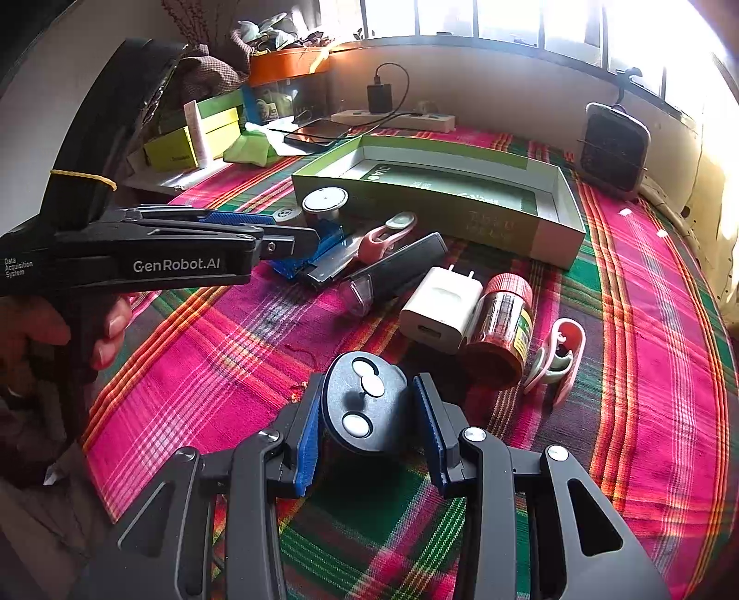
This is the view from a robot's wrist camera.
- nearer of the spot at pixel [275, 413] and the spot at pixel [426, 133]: The spot at pixel [275, 413].
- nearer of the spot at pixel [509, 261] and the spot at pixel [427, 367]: The spot at pixel [427, 367].
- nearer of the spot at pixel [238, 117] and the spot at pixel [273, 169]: The spot at pixel [273, 169].
